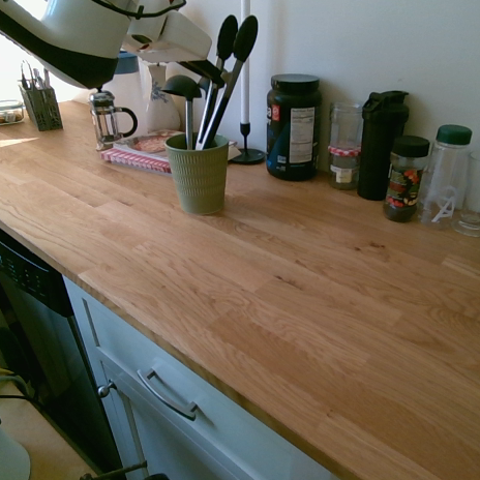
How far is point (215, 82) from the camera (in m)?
0.783
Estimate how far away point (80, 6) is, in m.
0.498
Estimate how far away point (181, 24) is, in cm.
61.6
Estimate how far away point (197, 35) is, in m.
0.633
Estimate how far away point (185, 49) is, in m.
0.629
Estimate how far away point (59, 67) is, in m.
0.523
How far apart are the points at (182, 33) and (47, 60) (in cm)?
20.1
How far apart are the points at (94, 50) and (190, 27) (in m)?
0.170
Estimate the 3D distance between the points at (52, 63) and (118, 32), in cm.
9.3
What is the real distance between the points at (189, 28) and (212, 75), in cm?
14.6
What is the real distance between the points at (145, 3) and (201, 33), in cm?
8.9
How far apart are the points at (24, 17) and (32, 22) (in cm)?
1.0
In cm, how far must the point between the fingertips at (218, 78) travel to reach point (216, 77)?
1.4
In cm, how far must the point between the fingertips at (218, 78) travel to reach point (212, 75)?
2.4
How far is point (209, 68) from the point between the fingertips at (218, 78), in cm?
3.6
